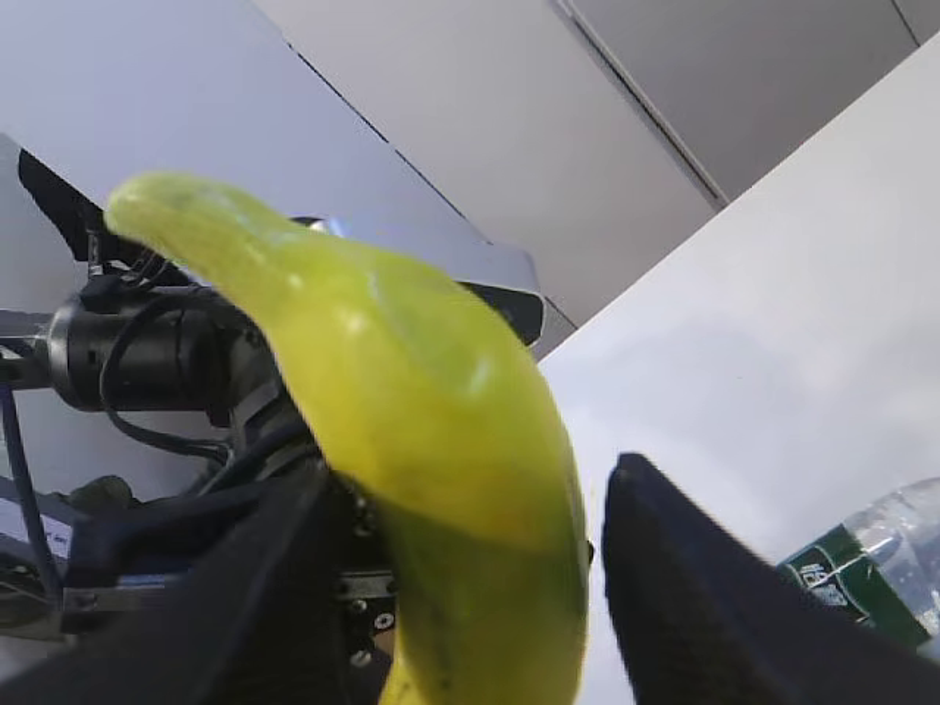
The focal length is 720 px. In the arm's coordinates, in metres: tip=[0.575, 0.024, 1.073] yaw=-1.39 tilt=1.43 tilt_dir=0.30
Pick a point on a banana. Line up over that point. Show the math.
Banana: at (428, 439)
Going straight down, the gripper lands at: (465, 476)
Gap right in the image ≈ 0.007 m (as if seen from straight overhead; perspective puts the point's pixel left of the landing spot)
Gap up in the image ≈ -0.008 m (as if seen from straight overhead; perspective puts the point's pixel above the landing spot)
Image right, in the arm's axes = (cos(yaw), sin(yaw)) = (cos(-1.39), sin(-1.39)) = (0.180, -0.984)
Image up, in the arm's axes = (-sin(yaw), cos(yaw)) = (0.984, 0.180)
Move = gap right * image right + gap up * image up = 0.007 * (0.180, -0.984) + (-0.008) * (0.984, 0.180) = (-0.007, -0.008) m
New position = tip + move = (0.575, 0.024) + (-0.007, -0.008) = (0.568, 0.016) m
Length of the move = sqrt((-0.007)^2 + (-0.008)^2) = 0.011 m
Lined up already (within 0.02 m)? 0.011 < 0.02, so yes
